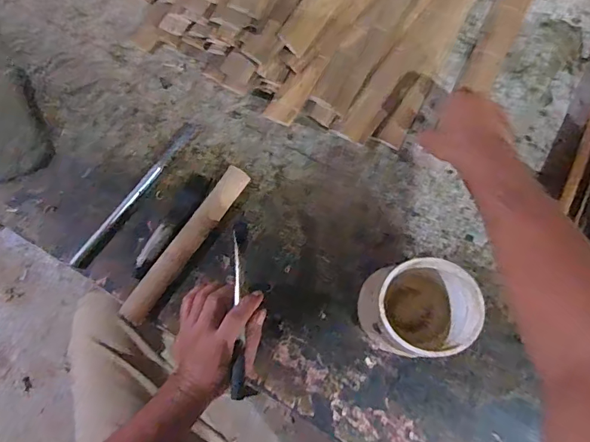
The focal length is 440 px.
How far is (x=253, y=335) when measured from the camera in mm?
485

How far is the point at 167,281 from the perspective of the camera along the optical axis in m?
0.530

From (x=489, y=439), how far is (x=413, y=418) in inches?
3.24

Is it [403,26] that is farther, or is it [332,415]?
[403,26]

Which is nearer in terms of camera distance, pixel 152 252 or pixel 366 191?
pixel 152 252

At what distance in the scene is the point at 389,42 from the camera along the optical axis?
2.034 ft

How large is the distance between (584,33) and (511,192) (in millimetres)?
381

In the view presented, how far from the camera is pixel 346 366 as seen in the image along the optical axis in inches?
20.87

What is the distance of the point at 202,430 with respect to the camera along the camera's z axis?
1.847ft

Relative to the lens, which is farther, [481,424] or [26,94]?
[26,94]

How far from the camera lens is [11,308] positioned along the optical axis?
3.296ft

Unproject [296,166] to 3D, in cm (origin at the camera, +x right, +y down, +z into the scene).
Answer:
(-0.1, -7.3, 59.5)

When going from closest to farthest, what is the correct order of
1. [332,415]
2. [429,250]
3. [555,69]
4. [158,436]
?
[158,436] → [332,415] → [429,250] → [555,69]

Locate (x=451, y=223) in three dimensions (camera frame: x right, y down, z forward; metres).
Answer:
(0.193, 0.003, 0.584)

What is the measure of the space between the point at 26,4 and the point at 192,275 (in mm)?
514

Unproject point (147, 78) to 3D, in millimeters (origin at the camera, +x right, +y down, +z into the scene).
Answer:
(-214, -206, 607)

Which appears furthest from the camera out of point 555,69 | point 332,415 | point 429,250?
point 555,69

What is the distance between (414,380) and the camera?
531 millimetres

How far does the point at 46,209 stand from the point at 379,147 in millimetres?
455

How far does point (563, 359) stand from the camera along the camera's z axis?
1.092 feet

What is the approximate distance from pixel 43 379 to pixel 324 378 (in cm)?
79.8

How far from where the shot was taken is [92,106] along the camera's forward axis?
584mm
